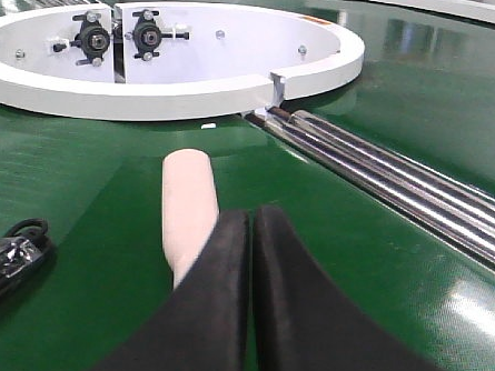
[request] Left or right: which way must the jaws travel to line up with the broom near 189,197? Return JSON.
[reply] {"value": "left"}
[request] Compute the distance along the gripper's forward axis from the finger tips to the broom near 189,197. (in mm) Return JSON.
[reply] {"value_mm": 230}
